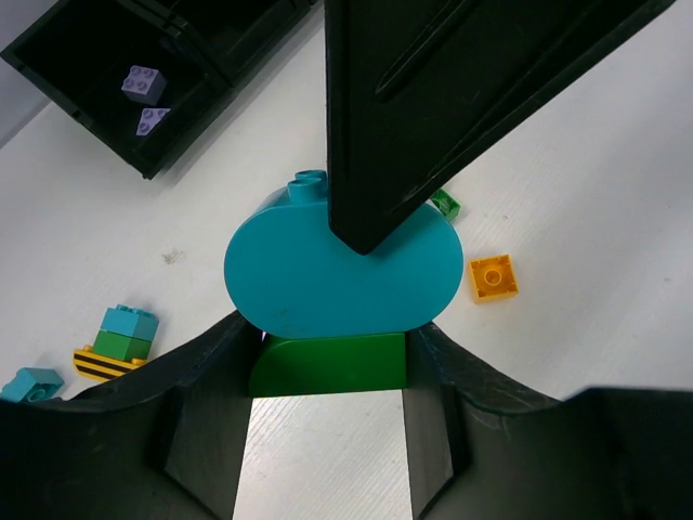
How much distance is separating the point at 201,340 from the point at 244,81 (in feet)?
1.328

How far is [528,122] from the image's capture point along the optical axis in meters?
0.383

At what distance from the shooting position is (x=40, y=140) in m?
0.462

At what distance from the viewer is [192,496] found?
0.083 meters

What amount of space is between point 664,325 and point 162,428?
1.219 ft

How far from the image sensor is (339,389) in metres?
0.121

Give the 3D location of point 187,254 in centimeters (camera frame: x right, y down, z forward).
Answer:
(-14.4, -1.1, 39.4)

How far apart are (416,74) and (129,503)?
90 millimetres

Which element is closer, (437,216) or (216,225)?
(437,216)

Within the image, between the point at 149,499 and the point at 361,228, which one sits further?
the point at 361,228

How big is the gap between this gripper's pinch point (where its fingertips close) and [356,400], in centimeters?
20.7

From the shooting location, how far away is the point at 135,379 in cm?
8.2

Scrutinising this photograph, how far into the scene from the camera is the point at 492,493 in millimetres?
61

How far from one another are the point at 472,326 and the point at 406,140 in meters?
0.277

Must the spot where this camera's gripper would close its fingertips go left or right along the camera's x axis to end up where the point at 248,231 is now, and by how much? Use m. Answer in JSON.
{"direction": "left", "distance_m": 0.018}

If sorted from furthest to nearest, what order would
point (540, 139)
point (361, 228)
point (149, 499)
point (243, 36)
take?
point (243, 36)
point (540, 139)
point (361, 228)
point (149, 499)

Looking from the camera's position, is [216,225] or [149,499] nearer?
[149,499]

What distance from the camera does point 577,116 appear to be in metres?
0.379

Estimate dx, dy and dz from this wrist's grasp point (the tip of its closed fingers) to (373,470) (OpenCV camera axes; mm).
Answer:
(29, 138, 169)

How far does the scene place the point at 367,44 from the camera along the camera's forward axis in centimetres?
8.0

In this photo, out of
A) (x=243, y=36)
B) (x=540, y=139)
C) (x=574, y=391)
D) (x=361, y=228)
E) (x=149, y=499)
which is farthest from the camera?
(x=243, y=36)

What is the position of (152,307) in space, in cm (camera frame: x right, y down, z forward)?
(-17.3, 3.7, 38.3)

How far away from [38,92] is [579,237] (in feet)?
1.916

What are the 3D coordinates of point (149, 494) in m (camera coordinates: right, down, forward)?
(-0.032, 0.038, 0.069)

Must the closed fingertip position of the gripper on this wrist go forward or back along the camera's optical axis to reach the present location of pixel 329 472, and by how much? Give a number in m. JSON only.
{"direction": "forward", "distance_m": 0.173}

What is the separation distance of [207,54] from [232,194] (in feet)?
0.423

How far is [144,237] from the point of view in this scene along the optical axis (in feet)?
1.331
